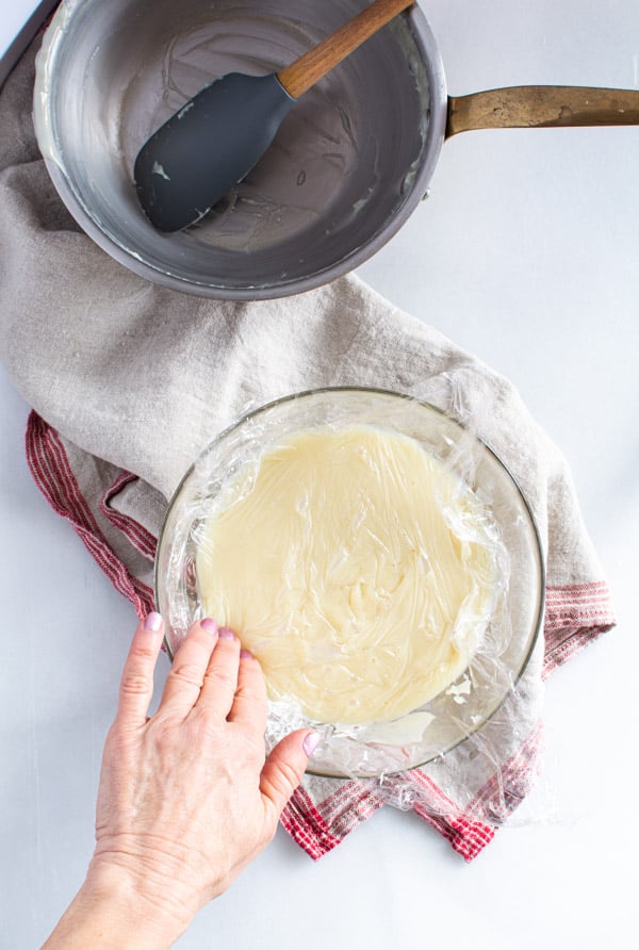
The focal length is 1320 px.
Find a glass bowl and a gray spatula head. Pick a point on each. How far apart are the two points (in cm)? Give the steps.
Glass bowl: pixel (510, 576), depth ≈ 65.9 cm
Gray spatula head: pixel (208, 147), depth ≈ 66.9 cm
Gap across the image ≈ 26.5 cm
Depth gap = 66.9 - 65.9 = 1.0 cm
Straight-line distance = √(gap across the image² + depth gap²) = √(26.5² + 1.0²) = 26.5 cm
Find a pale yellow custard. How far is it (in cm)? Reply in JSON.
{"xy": [350, 571], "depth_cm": 65.8}
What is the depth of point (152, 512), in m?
0.690
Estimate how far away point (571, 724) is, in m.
0.720
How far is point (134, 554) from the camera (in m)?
0.712
